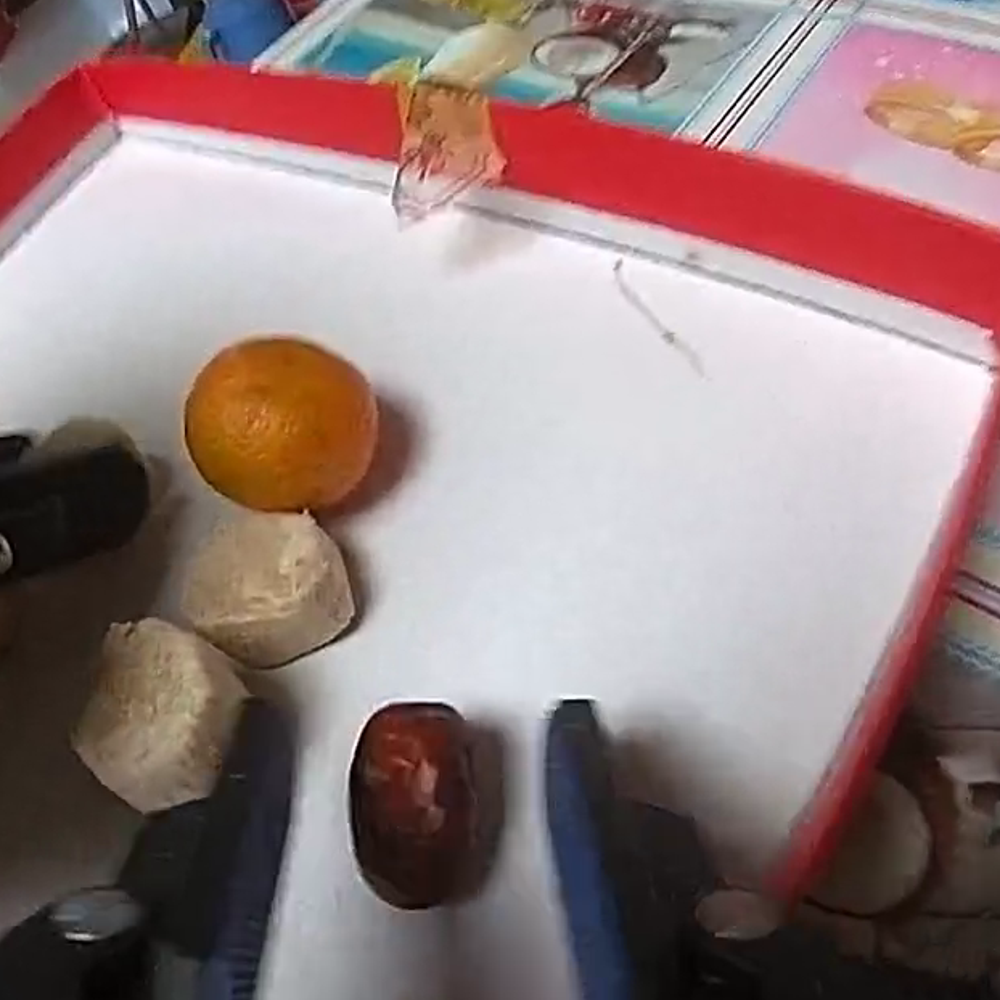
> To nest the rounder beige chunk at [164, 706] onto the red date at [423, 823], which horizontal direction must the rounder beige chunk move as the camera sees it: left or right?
Right
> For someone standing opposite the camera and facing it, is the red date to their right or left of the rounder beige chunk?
Left
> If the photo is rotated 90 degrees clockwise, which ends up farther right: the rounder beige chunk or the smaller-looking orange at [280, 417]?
The smaller-looking orange
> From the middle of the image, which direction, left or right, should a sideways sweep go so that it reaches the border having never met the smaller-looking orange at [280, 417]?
Right
